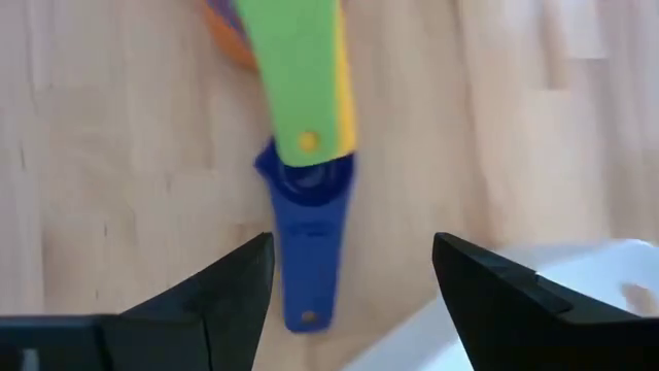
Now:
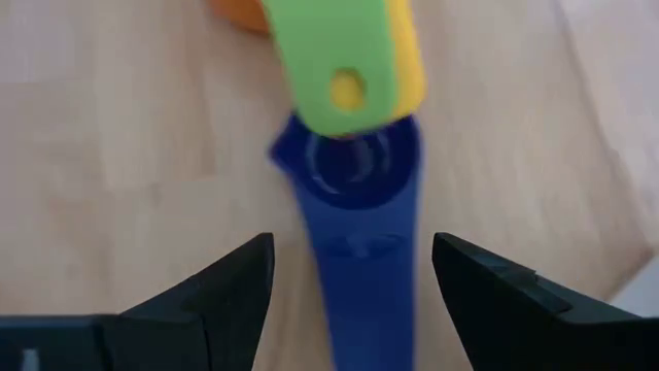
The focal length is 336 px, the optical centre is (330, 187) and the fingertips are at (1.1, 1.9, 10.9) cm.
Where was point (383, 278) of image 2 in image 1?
[321, 248]
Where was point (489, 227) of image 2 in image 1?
[395, 216]
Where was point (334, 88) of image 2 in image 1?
[301, 139]
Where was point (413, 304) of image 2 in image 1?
[338, 266]
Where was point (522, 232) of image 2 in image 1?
[418, 223]
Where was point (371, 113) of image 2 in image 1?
[321, 156]
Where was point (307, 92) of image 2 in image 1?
[284, 138]
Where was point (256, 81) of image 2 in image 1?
[246, 104]
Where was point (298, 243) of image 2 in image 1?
[267, 222]
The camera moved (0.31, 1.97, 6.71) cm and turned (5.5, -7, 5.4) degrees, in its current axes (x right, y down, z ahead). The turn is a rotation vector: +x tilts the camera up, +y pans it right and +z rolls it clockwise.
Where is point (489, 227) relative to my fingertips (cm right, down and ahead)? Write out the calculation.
Match in image 1: (395, 216)
Lens distortion: small
Without the rotation = (395, 216) rotated by (-5.5, 7, -5.4) degrees = (444, 242)
Shift in x = 444 − 489 = -45 px
Pixels from centre = 444 − 330 = 114 px
Depth = (focal length × move right − pixels from centre × move ahead) ÷ shift = (336 × 0.31 − 114 × 6.71) ÷ (-45) = (104.16 − 764.94) ÷ (-45) = -660.78 ÷ (-45) = 14.7 cm
Right of the camera = (x − centre x) × depth ÷ focal length = (489 − 330) × 14.7 ÷ 336 = 7.0 cm
Down from the camera = (y − centre y) × depth ÷ focal length = (227 − 187) × 14.7 ÷ 336 = 1.8 cm
Offset = (right, down, depth) − fingertips = (7.0, 1.8, 14.7) − (1.1, 1.9, 10.9) = (5.9, -0.1, 3.8) cm
Would the fingertips close on that exact spot? no
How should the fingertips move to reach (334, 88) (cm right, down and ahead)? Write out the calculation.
Match in image 1: (301, 139)
Lens distortion: small
Without the rotation = (301, 139) rotated by (-5.5, 7, -5.4) degrees = (339, 173)
Shift in y = 173 − 88 = 85 px
Pixels from centre = 173 − 187 = -14 px
Depth = (focal length × move down − pixels from centre × move ahead) ÷ shift = (336 × 1.97 − (-14) × 6.71) ÷ 85 = (661.92 − (-93.94)) ÷ 85 = 755.86 ÷ 85 = 8.9 cm
Right of the camera = (x − centre x) × depth ÷ focal length = (334 − 330) × 8.9 ÷ 336 = 0.1 cm
Down from the camera = (y − centre y) × depth ÷ focal length = (88 − 187) × 8.9 ÷ 336 = -2.6 cm
Offset = (right, down, depth) − fingertips = (0.1, -2.6, 8.9) − (1.1, 1.9, 10.9) = (-1.0, -4.5, -2.0) cm
Would the fingertips close on that exact spot? no
